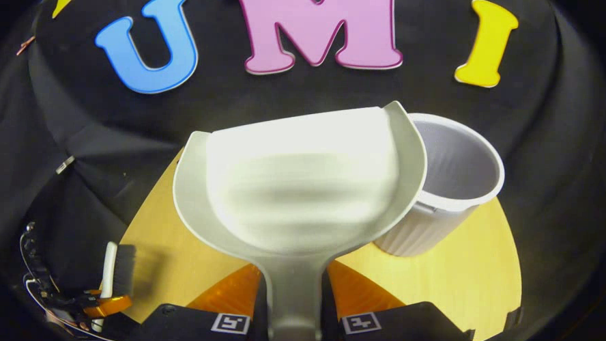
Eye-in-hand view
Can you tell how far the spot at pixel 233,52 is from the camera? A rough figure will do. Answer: about 0.39 metres
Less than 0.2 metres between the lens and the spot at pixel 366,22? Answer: no
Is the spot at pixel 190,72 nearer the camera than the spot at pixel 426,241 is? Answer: no
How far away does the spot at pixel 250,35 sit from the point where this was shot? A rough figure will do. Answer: about 0.35 metres
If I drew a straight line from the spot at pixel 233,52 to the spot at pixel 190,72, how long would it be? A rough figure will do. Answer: about 0.13 metres
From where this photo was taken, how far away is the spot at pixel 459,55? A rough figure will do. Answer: about 0.32 metres
